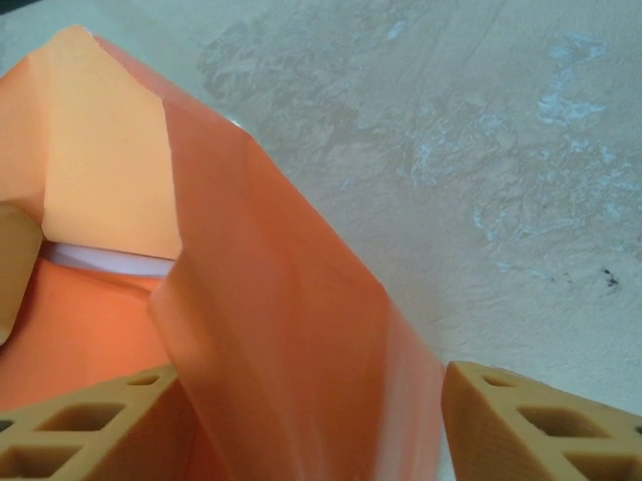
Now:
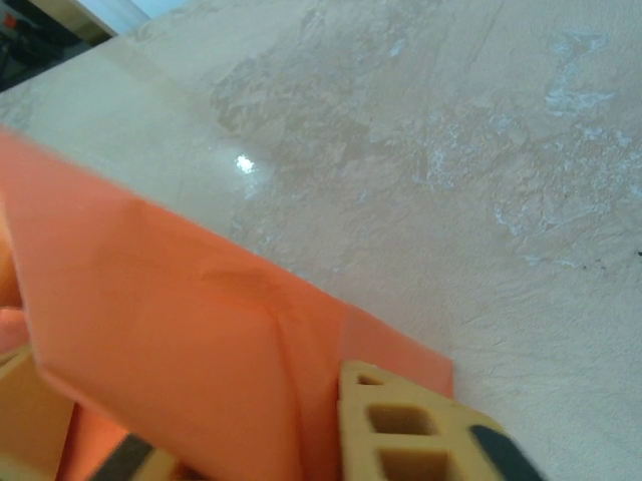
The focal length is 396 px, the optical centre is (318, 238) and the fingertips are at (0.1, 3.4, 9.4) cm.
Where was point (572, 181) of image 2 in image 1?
[552, 192]
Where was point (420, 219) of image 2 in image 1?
[400, 214]
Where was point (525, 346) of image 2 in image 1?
[486, 349]
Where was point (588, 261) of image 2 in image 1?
[557, 273]
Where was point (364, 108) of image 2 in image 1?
[356, 91]
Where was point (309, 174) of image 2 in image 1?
[293, 155]
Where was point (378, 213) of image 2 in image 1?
[359, 203]
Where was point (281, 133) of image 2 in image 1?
[268, 108]
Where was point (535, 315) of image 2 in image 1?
[499, 320]
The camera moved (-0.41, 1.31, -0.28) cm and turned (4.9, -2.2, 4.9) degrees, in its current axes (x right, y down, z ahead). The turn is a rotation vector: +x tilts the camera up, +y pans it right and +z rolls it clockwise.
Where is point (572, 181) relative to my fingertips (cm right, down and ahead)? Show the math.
Match in image 1: (552, 192)
Lens distortion: small
Without the rotation = (552, 192) rotated by (-4.9, 2.2, -4.9) degrees = (567, 205)
Disparity in y = 205 - 181 = 24 px
Pixels from centre = 205 - 238 = -33 px
Depth = (focal length * move down - pixels from centre * move ahead) / disparity = (396 * 1.31 - (-33) * (-0.28)) / 24 = (518.76 - 9.24) / 24 = 509.52 / 24 = 21.2 cm
Right of the camera = (x - centre x) * depth / focal length = (572 - 318) * 21.2 / 396 = 13.6 cm
Down from the camera = (y - centre y) * depth / focal length = (181 - 238) * 21.2 / 396 = -3.1 cm
From the fingertips = (right, down, depth) - fingertips = (13.6, -3.1, 21.2) - (0.1, 3.4, 9.4) = (13.5, -6.5, 11.8) cm
If I closed now, would that point be between the fingertips? no
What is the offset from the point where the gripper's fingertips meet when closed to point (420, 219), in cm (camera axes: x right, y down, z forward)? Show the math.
Match in image 1: (400, 214)
Lens distortion: small
Without the rotation = (400, 214) rotated by (-4.9, 2.2, -4.9) degrees = (415, 240)
Disparity in y = 240 - 219 = 21 px
Pixels from centre = 240 - 238 = 2 px
Depth = (focal length * move down - pixels from centre * move ahead) / disparity = (396 * 1.31 - 2 * (-0.28)) / 21 = (518.76 - (-0.56)) / 21 = 519.32 / 21 = 24.7 cm
Right of the camera = (x - centre x) * depth / focal length = (420 - 318) * 24.7 / 396 = 6.4 cm
Down from the camera = (y - centre y) * depth / focal length = (219 - 238) * 24.7 / 396 = -1.2 cm
From the fingertips = (right, down, depth) - fingertips = (6.4, -1.2, 24.7) - (0.1, 3.4, 9.4) = (6.3, -4.6, 15.3) cm
If I closed now, would that point be between the fingertips? no
